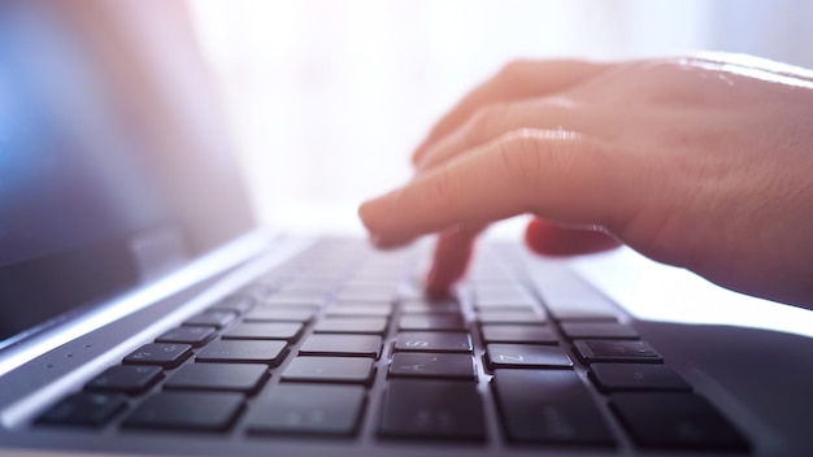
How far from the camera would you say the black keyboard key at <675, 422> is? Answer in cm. about 9.9 centimetres
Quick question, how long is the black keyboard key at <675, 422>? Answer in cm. about 1.8 centimetres
